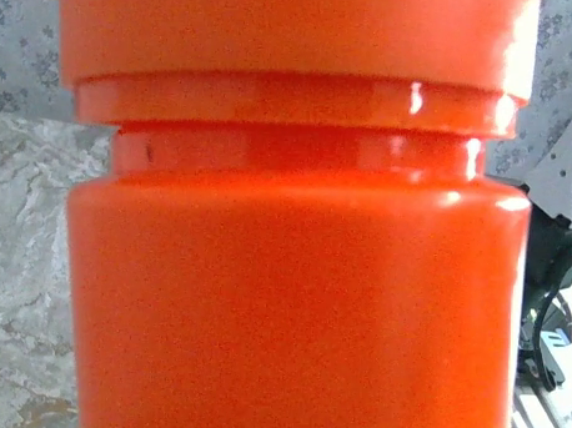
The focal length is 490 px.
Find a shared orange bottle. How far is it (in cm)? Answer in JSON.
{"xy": [296, 248], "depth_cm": 4.6}
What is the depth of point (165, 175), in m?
0.051
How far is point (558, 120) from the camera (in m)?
0.756
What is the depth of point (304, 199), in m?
0.046
